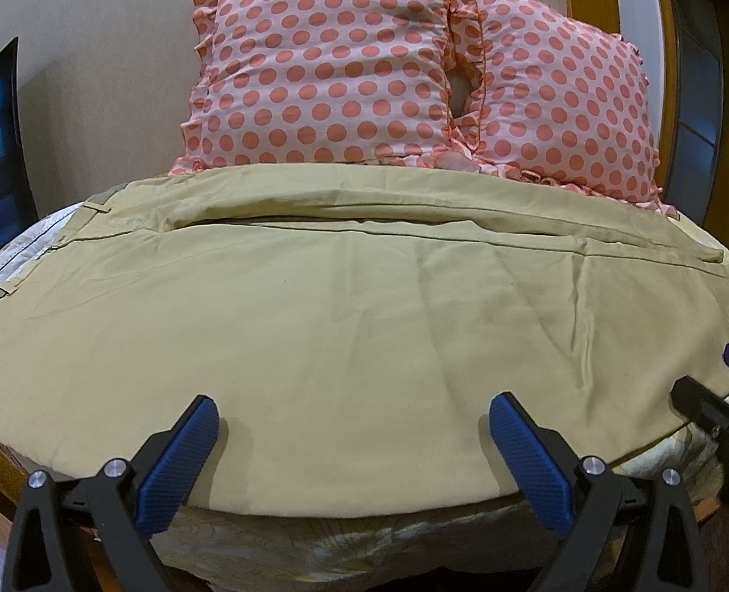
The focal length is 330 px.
**Question:** camera to the surface at [183, 198] distance pls
**Answer:** approx. 33.3 centimetres

**Question:** How far away does the surface at [600, 126] sit from the point where this was shot?
**Answer:** approx. 38.7 centimetres

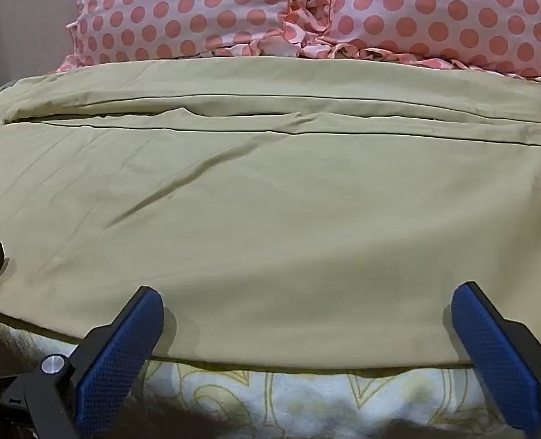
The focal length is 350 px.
**Question:** camera to the surface at [302, 328] distance pls
**Answer:** approx. 10.8 centimetres

**Question:** How far away does the surface at [45, 12] sit from the point where this was shot?
**Answer:** approx. 60.9 centimetres

